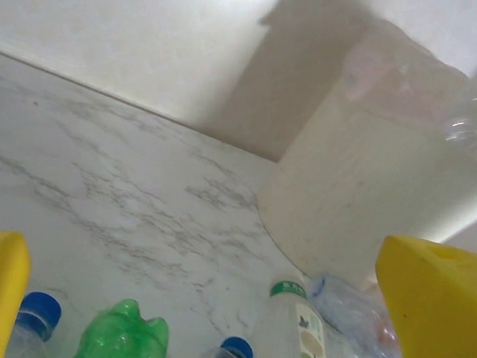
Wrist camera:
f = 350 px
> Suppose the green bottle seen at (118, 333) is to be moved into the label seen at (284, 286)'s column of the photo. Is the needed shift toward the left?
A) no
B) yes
A) no
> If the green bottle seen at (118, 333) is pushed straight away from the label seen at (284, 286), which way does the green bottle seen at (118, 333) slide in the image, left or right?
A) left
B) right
A) left
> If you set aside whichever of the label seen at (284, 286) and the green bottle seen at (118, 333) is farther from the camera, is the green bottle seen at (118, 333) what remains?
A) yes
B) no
A) yes
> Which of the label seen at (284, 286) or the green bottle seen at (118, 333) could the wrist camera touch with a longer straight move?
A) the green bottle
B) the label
B) the label
